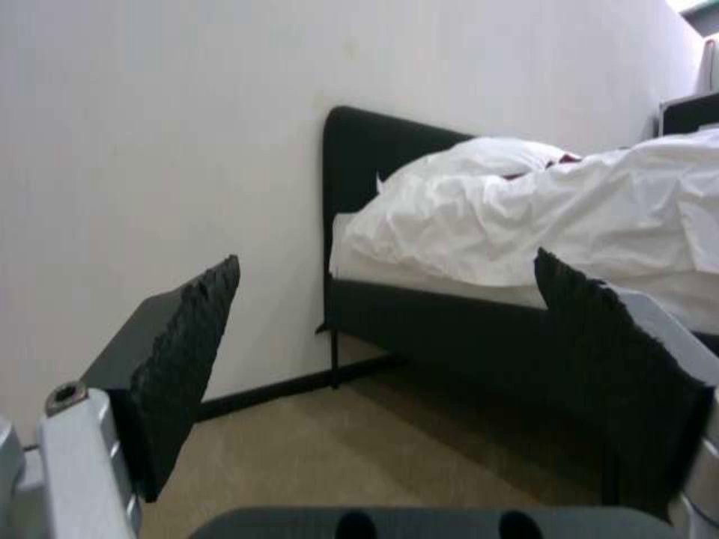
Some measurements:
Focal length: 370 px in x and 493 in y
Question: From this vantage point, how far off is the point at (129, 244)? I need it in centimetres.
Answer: 99.2 cm

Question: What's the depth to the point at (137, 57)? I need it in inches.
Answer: 39.1 in

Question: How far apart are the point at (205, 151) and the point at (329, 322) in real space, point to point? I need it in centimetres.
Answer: 60.0 cm

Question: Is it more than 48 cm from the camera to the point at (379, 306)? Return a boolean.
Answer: True

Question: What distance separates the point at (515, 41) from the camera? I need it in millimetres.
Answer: 1895 mm

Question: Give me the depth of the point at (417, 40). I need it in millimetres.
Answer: 1538 mm

